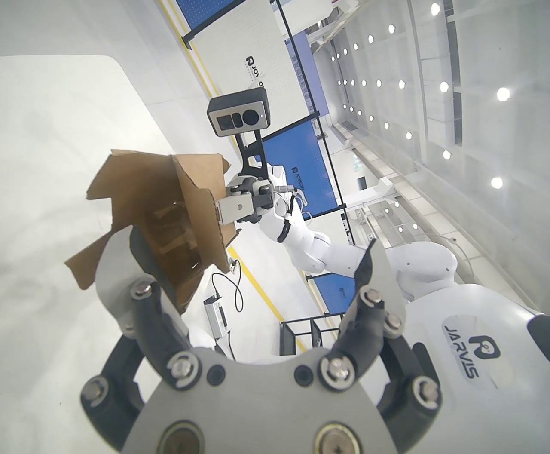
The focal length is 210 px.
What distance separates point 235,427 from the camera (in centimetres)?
4.7

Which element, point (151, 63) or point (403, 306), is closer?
point (403, 306)

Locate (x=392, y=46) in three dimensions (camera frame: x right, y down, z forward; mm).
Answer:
(2940, -4174, 4303)

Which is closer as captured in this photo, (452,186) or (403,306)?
(403,306)

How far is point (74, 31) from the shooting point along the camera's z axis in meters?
1.006

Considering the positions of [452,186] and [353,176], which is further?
[353,176]

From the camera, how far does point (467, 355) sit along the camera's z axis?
239 millimetres

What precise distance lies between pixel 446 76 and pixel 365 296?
5570mm

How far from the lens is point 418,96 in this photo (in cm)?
422.7

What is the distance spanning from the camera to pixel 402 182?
5.539 meters

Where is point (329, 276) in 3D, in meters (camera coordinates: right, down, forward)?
(1.387, 0.944, 4.242)

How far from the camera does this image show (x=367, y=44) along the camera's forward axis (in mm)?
5017

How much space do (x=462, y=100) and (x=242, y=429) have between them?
545.9cm

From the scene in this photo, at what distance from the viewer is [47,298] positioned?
0.847ft

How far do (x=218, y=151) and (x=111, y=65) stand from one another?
1927mm

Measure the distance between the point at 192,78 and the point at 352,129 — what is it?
5.960 meters

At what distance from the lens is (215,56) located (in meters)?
2.403
